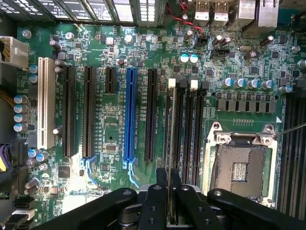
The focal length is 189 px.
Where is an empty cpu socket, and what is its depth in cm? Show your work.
Pixel: (239, 165)
Endpoints: (210, 157), (274, 162)
Size in pixels = √((274 - 210)² + (162 - 157)²) = 64 px
Physical size ≈ 7.0 cm
Depth = focal length · physical size / size in pixels = 189 · 7.0 / 64 = 20.7 cm
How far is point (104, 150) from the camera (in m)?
0.194
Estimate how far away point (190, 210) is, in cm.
8.3
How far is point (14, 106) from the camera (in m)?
0.186
